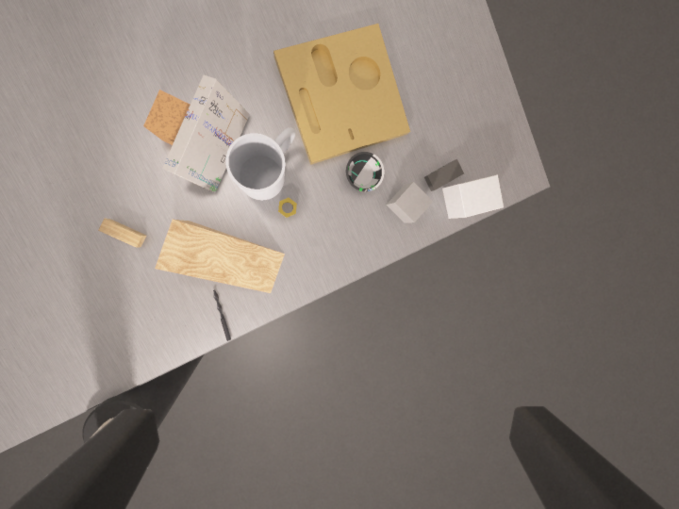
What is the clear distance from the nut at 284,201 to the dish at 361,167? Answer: 82 mm.
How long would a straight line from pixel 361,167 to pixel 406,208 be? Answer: 96 mm.
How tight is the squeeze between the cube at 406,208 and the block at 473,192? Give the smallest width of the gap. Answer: 40 mm.
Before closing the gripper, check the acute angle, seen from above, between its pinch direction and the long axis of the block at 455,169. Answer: 29°.
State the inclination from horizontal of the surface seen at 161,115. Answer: 0°.
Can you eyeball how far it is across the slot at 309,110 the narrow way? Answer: 14 mm.
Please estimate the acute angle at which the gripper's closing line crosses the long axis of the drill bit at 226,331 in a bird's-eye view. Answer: 76°.
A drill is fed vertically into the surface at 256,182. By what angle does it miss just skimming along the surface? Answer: 90°.
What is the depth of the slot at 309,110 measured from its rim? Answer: 7 mm.
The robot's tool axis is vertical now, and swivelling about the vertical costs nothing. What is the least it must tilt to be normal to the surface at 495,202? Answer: 0°.
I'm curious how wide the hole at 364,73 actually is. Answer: 48 mm.
